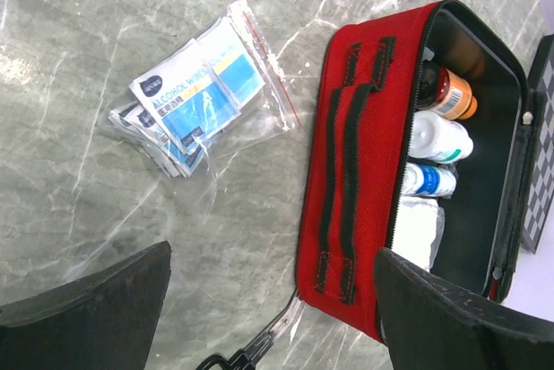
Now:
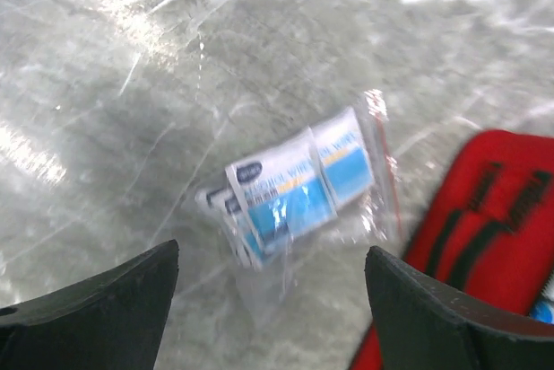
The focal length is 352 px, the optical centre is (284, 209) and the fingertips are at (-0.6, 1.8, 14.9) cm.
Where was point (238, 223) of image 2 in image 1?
[156, 134]
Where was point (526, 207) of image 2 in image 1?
[382, 67]
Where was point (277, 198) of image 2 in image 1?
[184, 103]
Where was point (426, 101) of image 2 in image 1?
[286, 8]
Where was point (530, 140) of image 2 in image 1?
[373, 21]
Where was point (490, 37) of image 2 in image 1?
out of view
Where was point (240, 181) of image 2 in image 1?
[146, 94]
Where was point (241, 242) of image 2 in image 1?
[164, 152]
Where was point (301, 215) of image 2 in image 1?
[210, 116]
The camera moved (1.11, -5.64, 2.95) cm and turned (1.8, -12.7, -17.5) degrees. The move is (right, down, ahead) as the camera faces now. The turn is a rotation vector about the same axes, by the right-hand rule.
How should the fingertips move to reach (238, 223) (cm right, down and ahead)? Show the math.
Same point in image 1: (156, 134)
Lens distortion: small
Corrected for the turn = (156, 134) rotated by (-1.8, 12.7, 17.5) degrees = (263, 127)
Disparity in y = 127 - 223 = -96 px
Pixels from centre = 127 - 209 = -82 px
Depth = (focal length × move down - pixels from centre × move ahead) / disparity = (352 × (-5.64) - (-82) × 2.95) / (-96) = (-1985.28 - (-241.9)) / (-96) = -1743.38 / (-96) = 18.2 cm
Right of the camera = (x - centre x) × depth / focal length = (238 - 284) × 18.2 / 352 = -2.4 cm
Down from the camera = (y - centre y) × depth / focal length = (223 - 209) × 18.2 / 352 = 0.7 cm
Offset = (right, down, depth) - fingertips = (-2.4, 0.7, 18.2) - (-0.6, 1.8, 14.9) = (-1.8, -1.1, 3.3) cm
If I closed now, would that point be between the fingertips? no
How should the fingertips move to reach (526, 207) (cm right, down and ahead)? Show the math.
Same point in image 1: (382, 67)
Lens distortion: small
Corrected for the turn = (382, 67) rotated by (-1.8, 12.7, 17.5) degrees = (512, 117)
Disparity in y = 117 - 207 = -90 px
Pixels from centre = 117 - 209 = -92 px
Depth = (focal length × move down - pixels from centre × move ahead) / disparity = (352 × (-5.64) - (-92) × 2.95) / (-90) = (-1985.28 - (-271.4)) / (-90) = -1713.88 / (-90) = 19.0 cm
Right of the camera ≈ 13.2 cm
Down from the camera ≈ -0.1 cm
Offset = (right, down, depth) - fingertips = (13.2, -0.1, 19.0) - (-0.6, 1.8, 14.9) = (13.8, -1.9, 4.1) cm
If I closed now, would that point be between the fingertips? no
